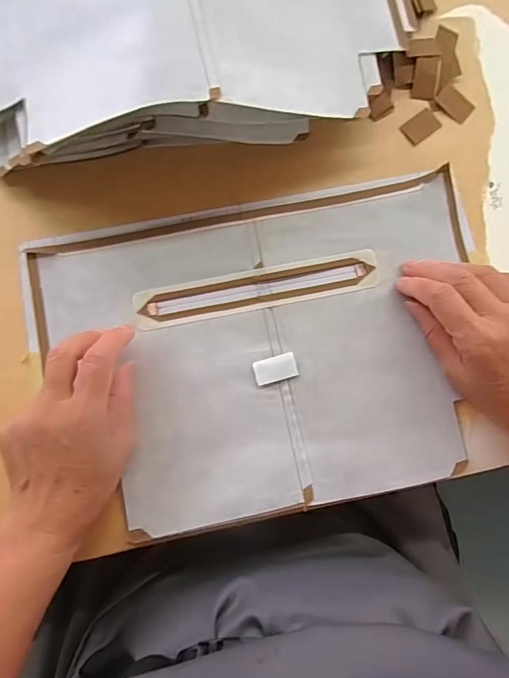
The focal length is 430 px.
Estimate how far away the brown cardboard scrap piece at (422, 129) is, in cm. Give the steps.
Opposite edges: (405, 137), (436, 116)
Physical size ≈ 3.3 cm
Apparent size = √((436 - 405)² + (137 - 116)²) = 37 px
Depth = focal length × physical size / apparent size = 430 × 3.3 / 37 = 38.4 cm
